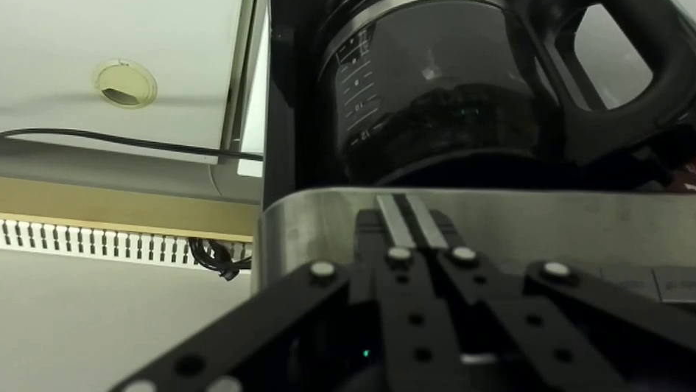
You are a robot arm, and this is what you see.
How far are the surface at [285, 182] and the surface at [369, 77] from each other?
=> 0.073m
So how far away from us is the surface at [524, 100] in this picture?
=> 0.270m
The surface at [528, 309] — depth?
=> 0.106m
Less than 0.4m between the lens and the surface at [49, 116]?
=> No
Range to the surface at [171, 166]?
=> 0.672m
